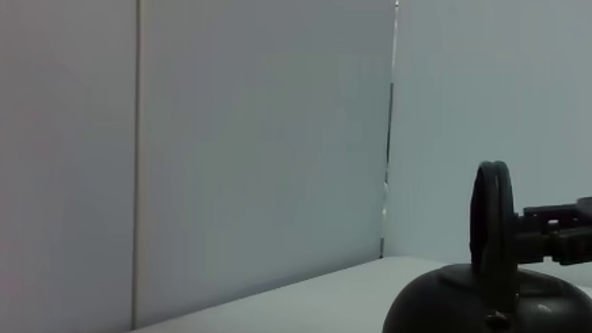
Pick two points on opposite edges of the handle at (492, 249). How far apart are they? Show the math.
Physical size: about 8.1 cm
Edges: (490, 163), (495, 310)
Apparent size = sqrt((495 - 490)^2 + (310 - 163)^2) = 147 px
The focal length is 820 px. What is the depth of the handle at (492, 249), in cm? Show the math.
Depth = focal length * physical size / apparent size = 820 * 8.1 / 147 = 45.2 cm
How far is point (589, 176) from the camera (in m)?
0.867
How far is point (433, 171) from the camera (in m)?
0.953
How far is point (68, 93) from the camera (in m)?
0.568
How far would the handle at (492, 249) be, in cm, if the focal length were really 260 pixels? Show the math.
Depth = focal length * physical size / apparent size = 260 * 8.1 / 147 = 14.3 cm
